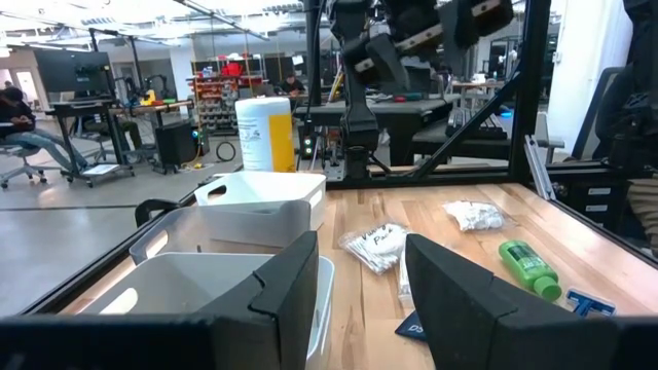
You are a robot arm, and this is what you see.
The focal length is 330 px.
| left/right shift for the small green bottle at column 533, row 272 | 19.8 cm to the right |
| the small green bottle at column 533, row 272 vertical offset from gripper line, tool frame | 14.4 cm down |
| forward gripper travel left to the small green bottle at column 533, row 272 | 19.6 cm |
